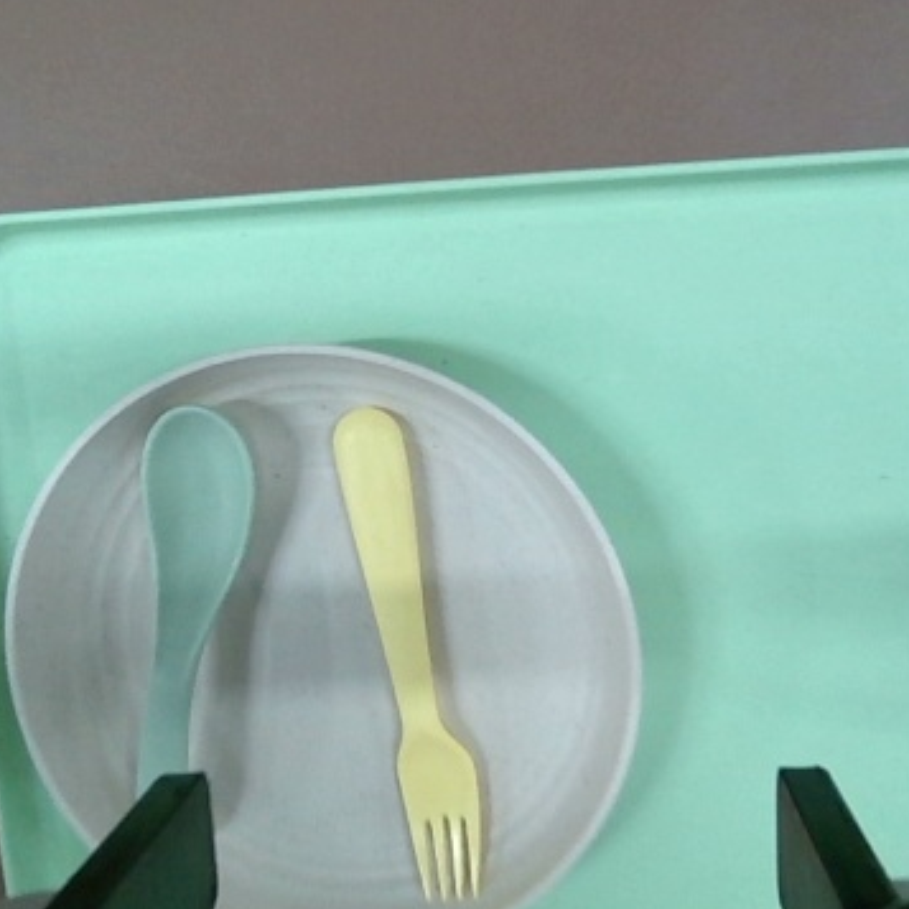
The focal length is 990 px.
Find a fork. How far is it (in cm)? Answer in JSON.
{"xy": [408, 630], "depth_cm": 31.1}
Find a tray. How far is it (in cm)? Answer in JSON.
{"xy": [884, 576], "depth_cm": 30.5}
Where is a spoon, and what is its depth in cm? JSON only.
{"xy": [187, 556], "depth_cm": 31.4}
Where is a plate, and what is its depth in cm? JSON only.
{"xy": [543, 630], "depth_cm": 31.4}
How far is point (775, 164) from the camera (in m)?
0.286
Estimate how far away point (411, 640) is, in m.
0.312
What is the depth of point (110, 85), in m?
0.305
